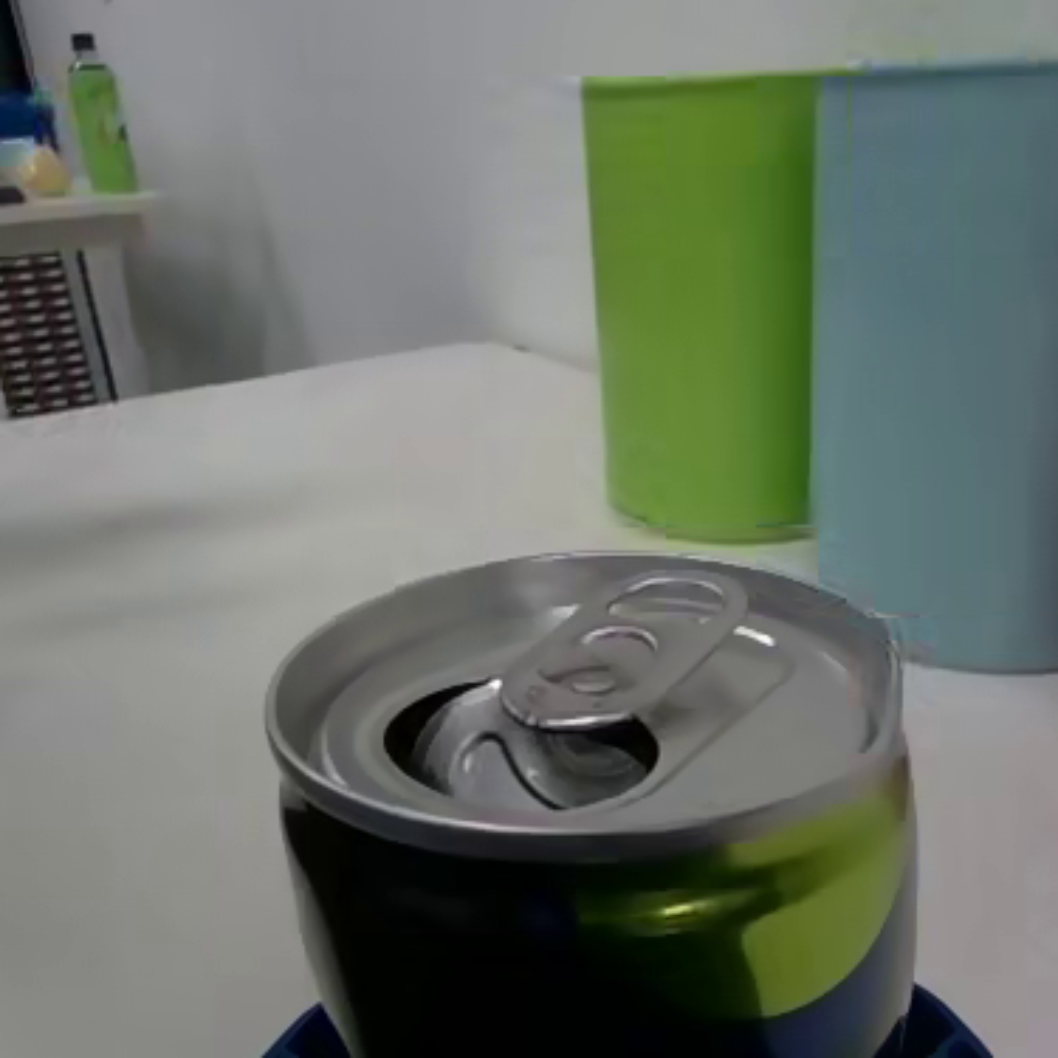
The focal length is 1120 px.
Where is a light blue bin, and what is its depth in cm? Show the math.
Position in the image: (986, 294)
Opposite edges: (979, 666), (999, 69)
Size in the image = sqrt((999 - 979)^2 + (666 - 69)^2) = 597 px
Real size ≈ 21.5 cm
Distance = focal length * real size / size in the image = 1120 * 21.5 / 597 = 40.3 cm
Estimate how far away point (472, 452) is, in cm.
74.8
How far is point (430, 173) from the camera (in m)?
1.100
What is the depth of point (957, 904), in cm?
32.1
